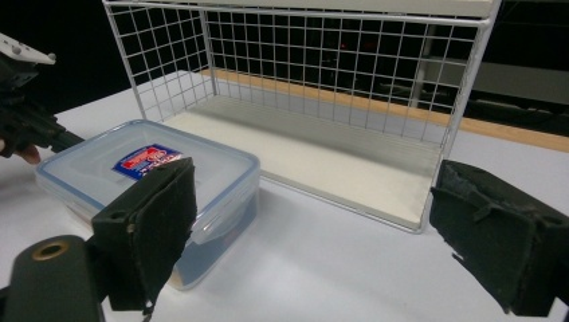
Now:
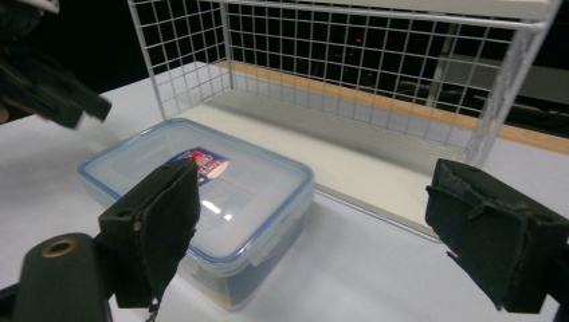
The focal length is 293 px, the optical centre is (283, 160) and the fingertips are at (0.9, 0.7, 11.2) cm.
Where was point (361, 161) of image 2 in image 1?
[340, 159]
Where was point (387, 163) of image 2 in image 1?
[366, 160]
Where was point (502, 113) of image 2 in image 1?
[461, 106]
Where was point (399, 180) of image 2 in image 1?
[377, 176]
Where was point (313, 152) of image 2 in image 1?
[292, 152]
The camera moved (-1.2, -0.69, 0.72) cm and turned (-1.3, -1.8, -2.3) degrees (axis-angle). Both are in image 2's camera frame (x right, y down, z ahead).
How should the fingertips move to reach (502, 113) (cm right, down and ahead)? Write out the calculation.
Match in image 1: (461, 106)
Lens distortion: small
With the camera's turn undone = (461, 106) rotated by (1.3, 1.8, 2.3) degrees = (477, 106)
Parallax in x = 477 - 502 = -25 px
Pixels from centre = 477 - 283 = 194 px
Depth = (focal length * move right - pixels from centre * move ahead) / parallax = (293 * (-1.2) - 194 * 0.72) / (-25) = (-351.6 - 139.68) / (-25) = -491.28 / (-25) = 19.7 cm
Right of the camera ≈ 14.9 cm
Down from the camera ≈ -3.2 cm
From the fingertips = (right, down, depth) - fingertips = (14.9, -3.2, 19.7) - (0.9, 0.7, 11.2) = (14.0, -3.9, 8.5) cm
Between the fingers? no
